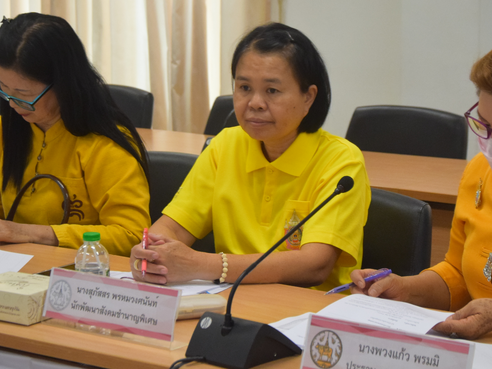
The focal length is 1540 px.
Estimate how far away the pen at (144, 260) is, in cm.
310.5
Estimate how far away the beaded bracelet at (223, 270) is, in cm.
310.9
